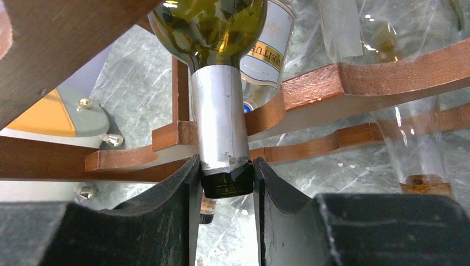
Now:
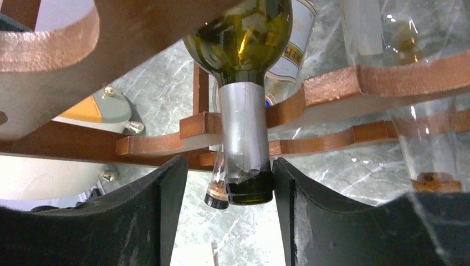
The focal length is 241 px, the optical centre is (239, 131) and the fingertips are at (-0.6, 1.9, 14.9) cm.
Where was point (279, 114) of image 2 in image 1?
[259, 120]
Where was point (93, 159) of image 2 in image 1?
[59, 177]
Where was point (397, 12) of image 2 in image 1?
[375, 13]
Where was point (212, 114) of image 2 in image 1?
[187, 123]
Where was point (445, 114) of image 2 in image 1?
[430, 114]
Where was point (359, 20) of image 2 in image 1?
[338, 21]
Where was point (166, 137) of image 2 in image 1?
[140, 149]
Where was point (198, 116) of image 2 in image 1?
[171, 126]
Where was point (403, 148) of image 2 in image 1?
[389, 151]
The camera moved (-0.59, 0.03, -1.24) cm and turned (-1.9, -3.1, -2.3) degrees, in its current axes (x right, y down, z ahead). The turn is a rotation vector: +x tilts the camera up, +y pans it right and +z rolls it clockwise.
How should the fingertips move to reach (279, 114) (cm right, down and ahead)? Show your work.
Same point in image 1: (259, 120)
Lens distortion: small
With the camera's turn undone = (259, 120) rotated by (1.9, 3.1, 2.3) degrees = (273, 113)
Shift in x = 273 − 279 = -6 px, too small to triangulate
Depth by eye ≈ 15.1 cm
Right of the camera = (x − centre x) × depth ÷ focal length = (279 − 239) × 15.1 ÷ 241 = 2.5 cm
Down from the camera = (y − centre y) × depth ÷ focal length = (114 − 131) × 15.1 ÷ 241 = -1.1 cm
Offset = (right, down, depth) − fingertips = (2.5, -1.1, 15.1) − (-0.6, 1.9, 14.9) = (3.1, -3.0, 0.2) cm
Between the fingers? no
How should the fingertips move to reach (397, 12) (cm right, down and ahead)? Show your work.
Same point in image 1: (375, 13)
Lens distortion: small
With the camera's turn undone = (375, 13) rotated by (1.9, 3.1, 2.3) degrees = (400, 5)
Shift in y = 5 − 12 = -7 px, too small to triangulate
Depth by eye ≈ 18.9 cm
Right of the camera ≈ 12.5 cm
Down from the camera ≈ -9.5 cm
Offset = (right, down, depth) − fingertips = (12.5, -9.5, 18.9) − (-0.6, 1.9, 14.9) = (13.1, -11.4, 4.0) cm
Between the fingers? no
